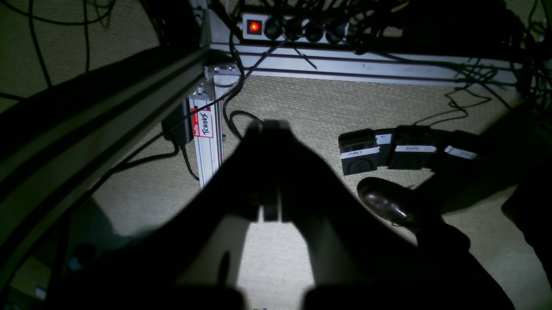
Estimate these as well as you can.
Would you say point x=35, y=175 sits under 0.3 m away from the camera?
yes

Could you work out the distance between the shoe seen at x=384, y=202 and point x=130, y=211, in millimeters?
~895 mm

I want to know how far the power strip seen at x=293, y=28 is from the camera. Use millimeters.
~491 mm

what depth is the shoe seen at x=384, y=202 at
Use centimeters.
~70 cm

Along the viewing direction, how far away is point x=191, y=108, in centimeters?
~57 cm

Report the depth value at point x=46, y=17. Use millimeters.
~601 mm

